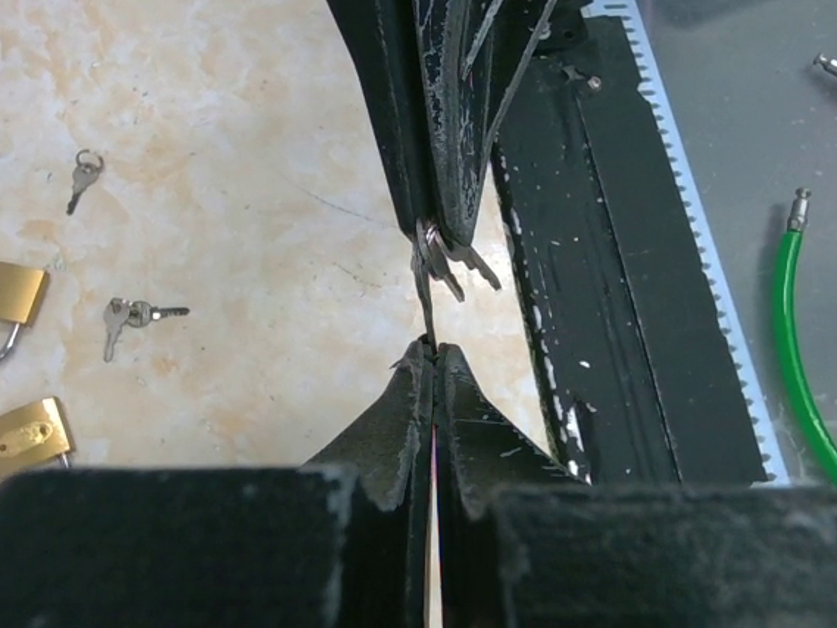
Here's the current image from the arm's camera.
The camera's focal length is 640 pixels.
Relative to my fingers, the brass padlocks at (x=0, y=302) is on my left.
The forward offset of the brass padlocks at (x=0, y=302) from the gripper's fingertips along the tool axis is 13 cm.
